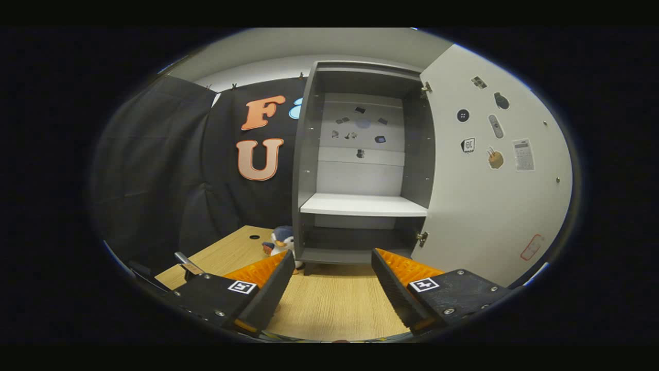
**Question:** quick q: the spot at pixel (x=279, y=262) farther from cam than the spot at pixel (x=395, y=280)?
**Answer:** Yes

**Question:** How far are the spot at pixel (x=405, y=291) and the spot at pixel (x=279, y=262) from each other? Give it in mm.
**Answer:** 99

**Question:** What's the z-distance of the spot at pixel (x=405, y=291) from the camera? Give it in mm.
**Answer:** 62

**Question:** Estimate the camera's range to the spot at pixel (x=267, y=270). Give it in mm.
**Answer:** 98

**Question:** Using depth, how far is the spot at pixel (x=267, y=270) from the spot at pixel (x=284, y=283)? Give it in mm.
**Answer:** 21

**Question:** Please tell me the depth of the spot at pixel (x=284, y=283) as seen from the camera. Give it in mm.
**Answer:** 105

**Question:** distance from camera to the spot at pixel (x=218, y=277)? Give it in mm.
**Answer:** 61

**Question:** Give the depth of the spot at pixel (x=264, y=271) relative to the camera. Give it in mm.
**Answer:** 94

